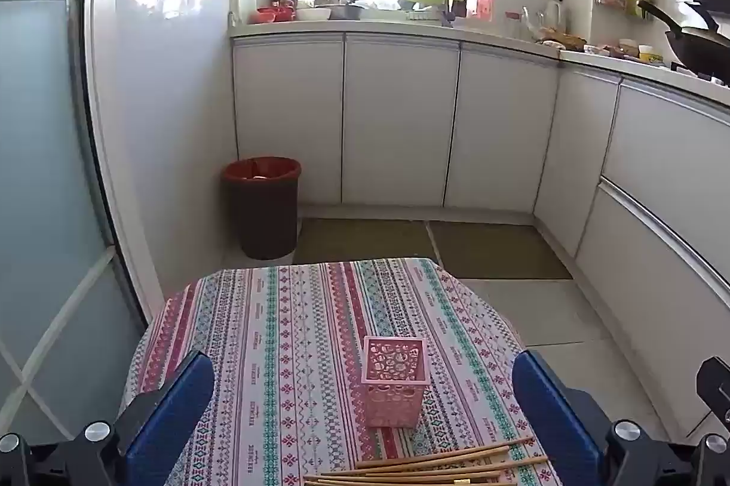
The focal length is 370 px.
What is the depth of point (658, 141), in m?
0.68
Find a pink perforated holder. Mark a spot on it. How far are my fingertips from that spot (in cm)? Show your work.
Where the fingertips would meet: at (364, 348), depth: about 13.1 cm
Pink perforated holder: at (389, 399), depth: about 40.7 cm
Ahead = object depth - fingertip depth = 40.7 - 13.1 = 27.6 cm
Right of the fingertips: about 2.9 cm
Down from the fingertips: about 13.8 cm
Straight-line distance = sqrt(ahead^2 + right^2 + down^2) = sqrt(27.6^2 + 2.9^2 + 13.8^2) = 31.0 cm
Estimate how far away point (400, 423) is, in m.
0.43
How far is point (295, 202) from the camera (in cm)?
121.1
